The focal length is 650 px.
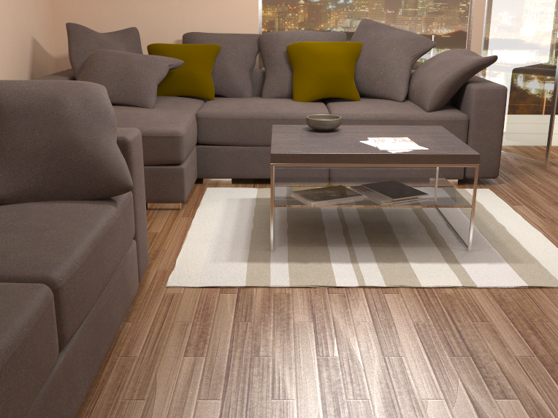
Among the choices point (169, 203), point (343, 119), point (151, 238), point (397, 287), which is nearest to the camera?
point (397, 287)

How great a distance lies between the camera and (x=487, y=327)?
274 centimetres

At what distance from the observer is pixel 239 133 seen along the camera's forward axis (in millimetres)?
4770

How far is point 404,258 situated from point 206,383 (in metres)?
1.50

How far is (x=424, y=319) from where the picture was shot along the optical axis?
2.82 m

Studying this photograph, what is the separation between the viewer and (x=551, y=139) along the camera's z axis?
5.42 m

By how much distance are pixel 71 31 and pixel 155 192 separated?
69.7 inches

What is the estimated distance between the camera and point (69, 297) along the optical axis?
197 centimetres

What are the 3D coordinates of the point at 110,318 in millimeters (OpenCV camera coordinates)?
(-637, 414, 2470)

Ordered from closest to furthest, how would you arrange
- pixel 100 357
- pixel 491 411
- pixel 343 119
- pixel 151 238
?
pixel 491 411 → pixel 100 357 → pixel 151 238 → pixel 343 119

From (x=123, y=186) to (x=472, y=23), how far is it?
175 inches

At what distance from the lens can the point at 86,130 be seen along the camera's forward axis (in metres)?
2.63

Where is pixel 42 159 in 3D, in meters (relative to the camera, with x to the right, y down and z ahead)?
(-0.91, -0.19, 2.52)

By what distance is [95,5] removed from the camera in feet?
19.4

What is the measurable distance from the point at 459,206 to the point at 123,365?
6.49 feet

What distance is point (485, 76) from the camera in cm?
603

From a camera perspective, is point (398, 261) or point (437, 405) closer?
point (437, 405)

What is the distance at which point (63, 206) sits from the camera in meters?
2.48

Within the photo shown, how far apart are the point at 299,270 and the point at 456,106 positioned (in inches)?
98.4

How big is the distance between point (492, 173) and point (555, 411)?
294cm

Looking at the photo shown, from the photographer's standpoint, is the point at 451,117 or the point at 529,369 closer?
the point at 529,369

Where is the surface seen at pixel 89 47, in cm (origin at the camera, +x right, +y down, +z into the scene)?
(-149, -127, 510)
